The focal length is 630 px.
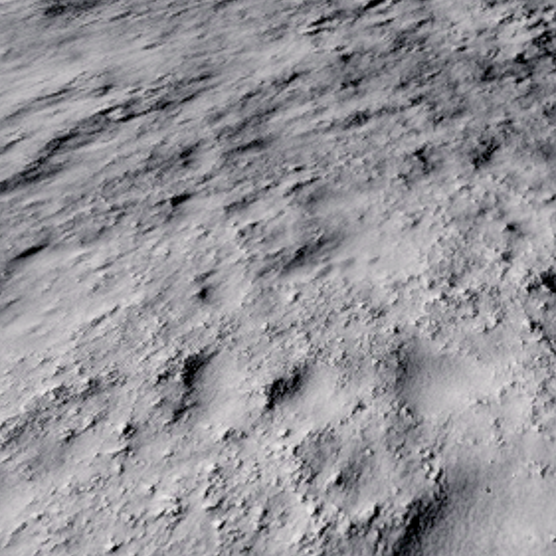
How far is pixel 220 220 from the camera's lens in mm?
9486

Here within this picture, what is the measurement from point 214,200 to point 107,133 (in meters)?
4.18

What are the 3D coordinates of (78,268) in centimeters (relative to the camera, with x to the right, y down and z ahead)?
(-258, -19, 884)

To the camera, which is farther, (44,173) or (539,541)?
(44,173)

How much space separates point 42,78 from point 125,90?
280 cm

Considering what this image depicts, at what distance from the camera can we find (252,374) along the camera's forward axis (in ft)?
21.4

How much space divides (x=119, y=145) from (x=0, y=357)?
605 cm

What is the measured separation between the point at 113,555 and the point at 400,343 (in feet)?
10.3

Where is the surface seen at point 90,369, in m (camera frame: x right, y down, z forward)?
(-1.88, 0.88, 7.00)

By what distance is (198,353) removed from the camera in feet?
22.8

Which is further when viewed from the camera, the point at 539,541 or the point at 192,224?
the point at 192,224

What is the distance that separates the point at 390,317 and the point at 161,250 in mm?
3541

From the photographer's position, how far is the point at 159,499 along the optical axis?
5.46 m

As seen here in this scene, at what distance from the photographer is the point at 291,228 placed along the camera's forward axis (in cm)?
900

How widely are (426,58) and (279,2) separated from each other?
23.4 feet

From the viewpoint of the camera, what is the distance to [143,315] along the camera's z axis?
768cm

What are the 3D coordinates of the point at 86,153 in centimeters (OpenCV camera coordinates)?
(-353, -241, 1227)

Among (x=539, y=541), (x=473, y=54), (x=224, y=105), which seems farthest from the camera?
(x=473, y=54)

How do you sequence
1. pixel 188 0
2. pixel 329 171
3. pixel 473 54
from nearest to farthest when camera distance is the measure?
pixel 329 171 < pixel 473 54 < pixel 188 0

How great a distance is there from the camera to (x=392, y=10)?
18307 millimetres

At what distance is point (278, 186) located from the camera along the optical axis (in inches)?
401

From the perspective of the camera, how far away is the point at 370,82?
13.9 meters

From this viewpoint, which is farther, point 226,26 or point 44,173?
point 226,26
